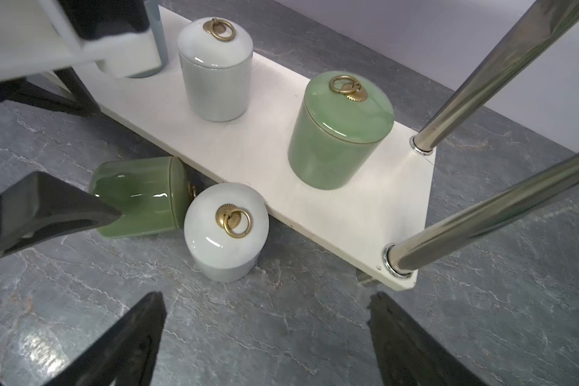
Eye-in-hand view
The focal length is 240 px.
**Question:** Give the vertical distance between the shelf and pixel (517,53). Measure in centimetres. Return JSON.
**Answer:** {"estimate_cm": 12.6}

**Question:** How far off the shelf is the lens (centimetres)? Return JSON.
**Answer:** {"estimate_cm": 22.4}

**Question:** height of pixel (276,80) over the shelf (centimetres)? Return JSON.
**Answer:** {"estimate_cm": 0.0}

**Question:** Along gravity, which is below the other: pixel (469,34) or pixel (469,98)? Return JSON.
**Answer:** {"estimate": "pixel (469,34)"}

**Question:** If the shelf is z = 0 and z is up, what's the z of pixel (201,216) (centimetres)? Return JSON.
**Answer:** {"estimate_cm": 2.4}

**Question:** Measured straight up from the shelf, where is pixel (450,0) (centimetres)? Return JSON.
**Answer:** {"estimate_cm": 5.1}

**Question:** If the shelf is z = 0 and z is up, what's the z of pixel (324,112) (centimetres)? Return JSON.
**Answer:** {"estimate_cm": 8.7}

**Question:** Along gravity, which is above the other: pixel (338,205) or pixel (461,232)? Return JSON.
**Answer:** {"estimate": "pixel (461,232)"}

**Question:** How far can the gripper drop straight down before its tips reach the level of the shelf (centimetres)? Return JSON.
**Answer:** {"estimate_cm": 11.7}

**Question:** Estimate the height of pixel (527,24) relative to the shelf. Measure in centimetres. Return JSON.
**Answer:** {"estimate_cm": 14.3}

